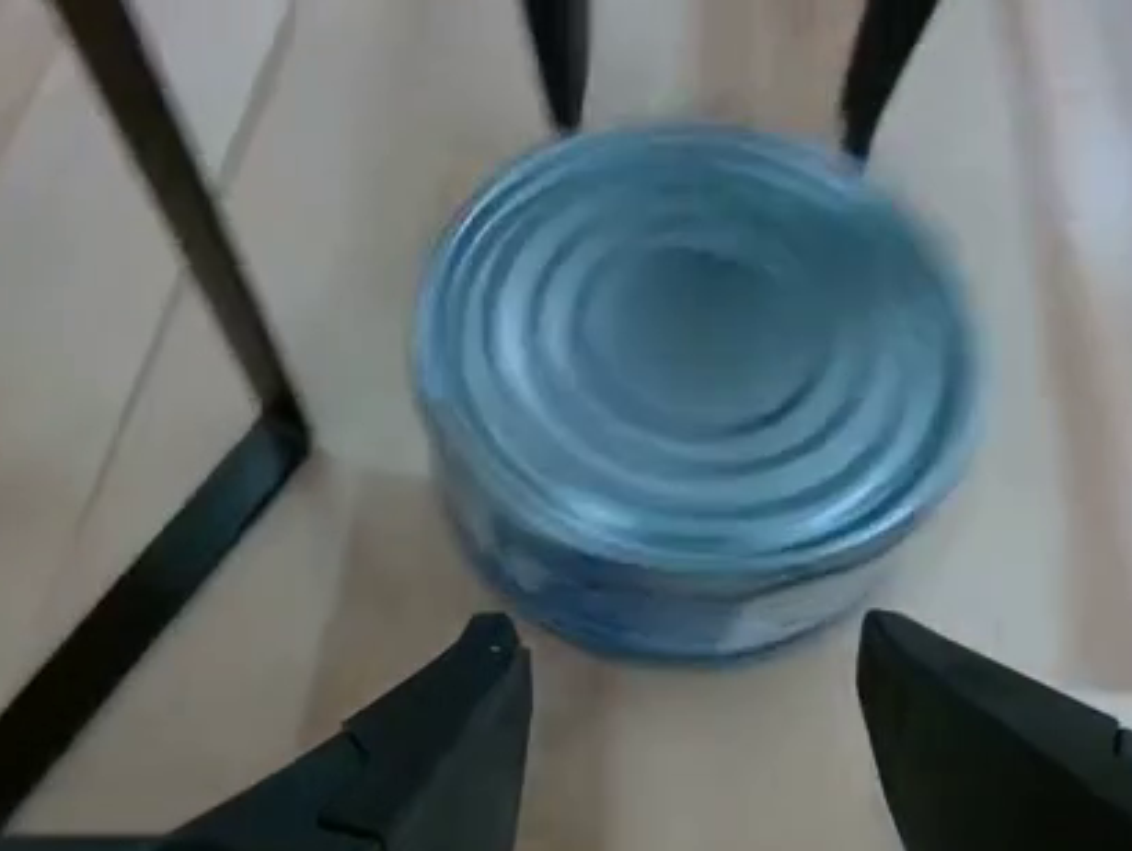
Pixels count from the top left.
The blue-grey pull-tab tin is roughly 7.6 cm across.
